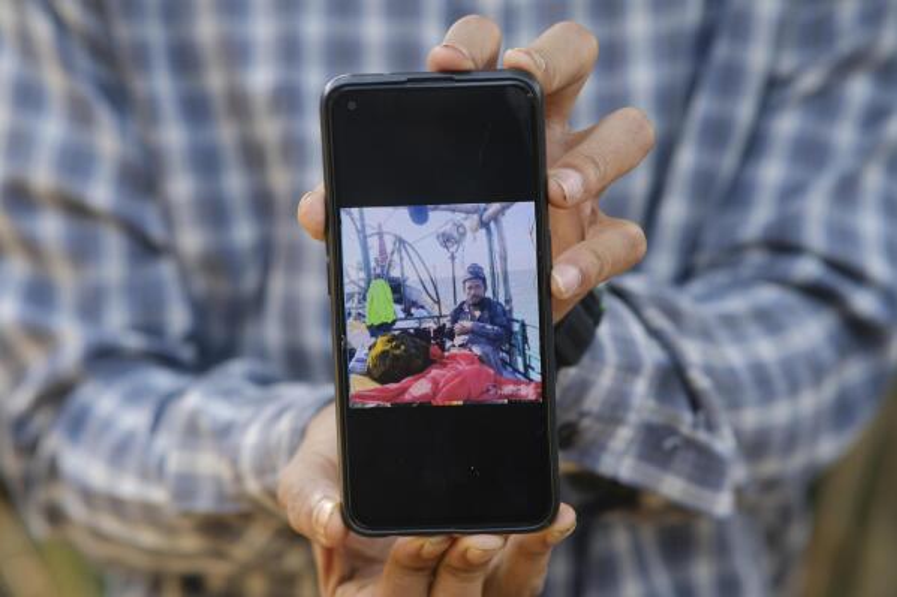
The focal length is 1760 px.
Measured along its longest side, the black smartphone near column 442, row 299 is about sixteen centimetres.
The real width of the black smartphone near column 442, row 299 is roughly seven centimetres.
